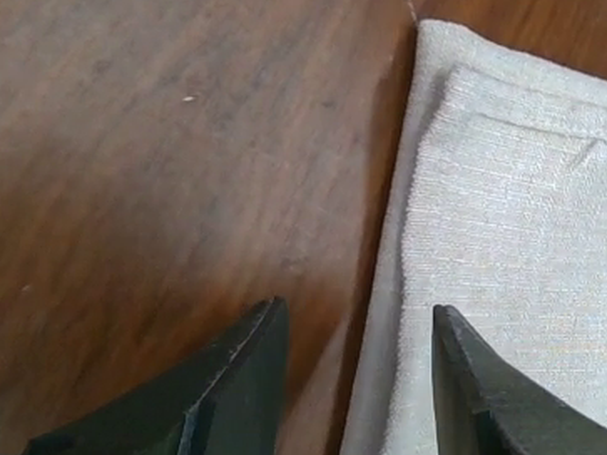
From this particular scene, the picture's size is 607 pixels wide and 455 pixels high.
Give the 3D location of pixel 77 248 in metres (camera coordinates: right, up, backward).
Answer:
(-0.049, -0.005, -0.152)

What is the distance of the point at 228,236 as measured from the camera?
0.164 m

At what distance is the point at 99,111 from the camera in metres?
0.152

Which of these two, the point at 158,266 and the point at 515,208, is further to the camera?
the point at 515,208

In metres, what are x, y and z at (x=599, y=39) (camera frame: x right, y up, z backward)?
(0.096, 0.061, -0.200)

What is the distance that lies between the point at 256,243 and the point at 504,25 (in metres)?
0.098

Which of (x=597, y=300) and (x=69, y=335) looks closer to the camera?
(x=69, y=335)

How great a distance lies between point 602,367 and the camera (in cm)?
20.6

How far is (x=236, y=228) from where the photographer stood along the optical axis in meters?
0.164

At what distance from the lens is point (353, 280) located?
0.176 m

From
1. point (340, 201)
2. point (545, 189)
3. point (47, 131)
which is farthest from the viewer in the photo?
point (545, 189)

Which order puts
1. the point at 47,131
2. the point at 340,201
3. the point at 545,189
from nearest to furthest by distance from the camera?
1. the point at 47,131
2. the point at 340,201
3. the point at 545,189

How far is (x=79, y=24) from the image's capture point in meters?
0.149

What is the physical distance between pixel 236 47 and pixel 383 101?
1.63 inches

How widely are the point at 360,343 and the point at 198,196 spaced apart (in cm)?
5.9

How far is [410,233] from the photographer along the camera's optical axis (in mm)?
179

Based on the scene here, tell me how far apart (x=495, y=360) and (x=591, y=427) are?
28 millimetres

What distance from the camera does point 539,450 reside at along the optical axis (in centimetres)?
6.9

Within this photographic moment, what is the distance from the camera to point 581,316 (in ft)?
0.661

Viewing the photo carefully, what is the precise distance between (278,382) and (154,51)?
8.0 centimetres

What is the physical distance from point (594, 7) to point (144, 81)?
14.2 centimetres

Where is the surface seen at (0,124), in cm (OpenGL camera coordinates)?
(-6.3, 2.2, -14.5)
